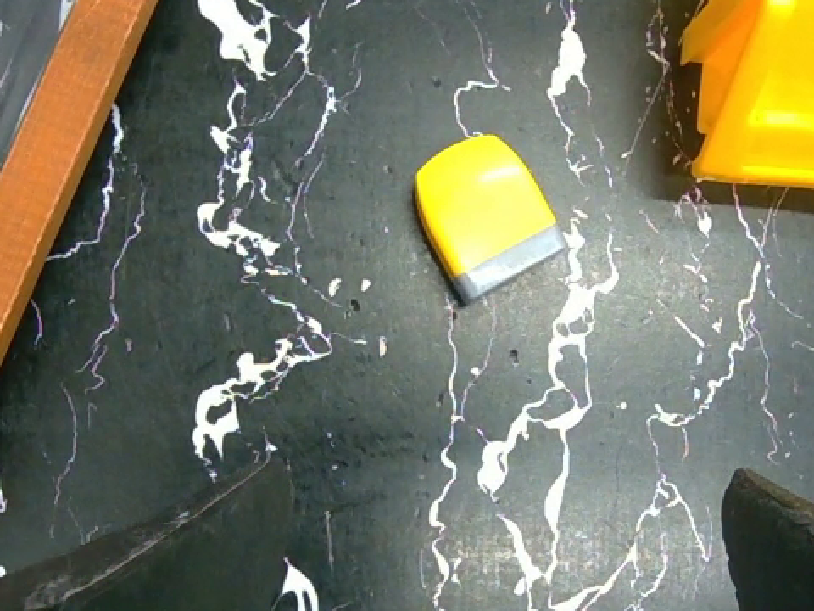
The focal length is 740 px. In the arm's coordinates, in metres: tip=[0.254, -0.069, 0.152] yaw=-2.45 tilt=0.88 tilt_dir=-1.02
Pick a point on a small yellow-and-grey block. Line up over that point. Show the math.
Small yellow-and-grey block: pixel (487, 219)
Spot straight below the gripper: (444, 434)
Gap right in the picture ~ 0.013 m
Gap up in the picture ~ 0.078 m
Picture right, in the arm's axes = (cos(yaw), sin(yaw)) = (cos(-2.45), sin(-2.45)) = (-0.770, -0.638)
Picture up, in the arm's axes = (-sin(yaw), cos(yaw)) = (0.638, -0.770)
Move = gap right * picture right + gap up * picture up = 0.013 * (-0.770, -0.638) + 0.078 * (0.638, -0.770) = (0.040, -0.068) m
New position = tip + move = (0.254, -0.069) + (0.040, -0.068) = (0.294, -0.137) m
Length of the move = sqrt(0.040**2 + (-0.068)**2) = 0.079 m
Lined up before moving (within 0.02 m)? 0.079 >= 0.02, so no
